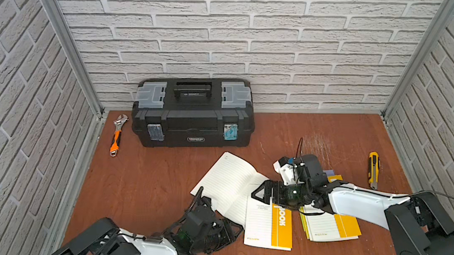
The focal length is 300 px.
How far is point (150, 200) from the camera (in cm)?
98.0
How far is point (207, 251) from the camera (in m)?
0.784
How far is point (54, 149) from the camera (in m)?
0.967
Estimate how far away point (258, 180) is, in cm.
101.2
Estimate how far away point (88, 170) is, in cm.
105.7
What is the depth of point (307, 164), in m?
0.757
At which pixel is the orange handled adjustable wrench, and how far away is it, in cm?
(115, 143), 110.8 cm
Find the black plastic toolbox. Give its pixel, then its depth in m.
(167, 112), 0.980 m
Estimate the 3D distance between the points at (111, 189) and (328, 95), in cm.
88.8
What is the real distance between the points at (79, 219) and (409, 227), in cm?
88.5
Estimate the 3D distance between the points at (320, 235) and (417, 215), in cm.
37.4
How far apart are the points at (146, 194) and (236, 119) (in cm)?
38.2
